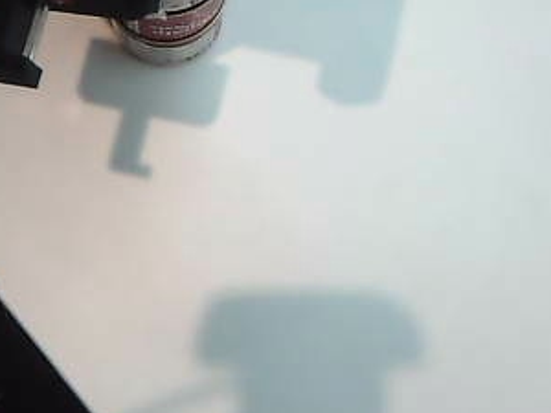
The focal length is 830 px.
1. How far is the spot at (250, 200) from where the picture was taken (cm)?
37.7
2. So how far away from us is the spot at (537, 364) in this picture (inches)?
15.1
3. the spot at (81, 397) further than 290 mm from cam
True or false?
True
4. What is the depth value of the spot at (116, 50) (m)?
0.378
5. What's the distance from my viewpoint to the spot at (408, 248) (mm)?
382
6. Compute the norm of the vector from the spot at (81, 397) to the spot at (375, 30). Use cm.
21.2
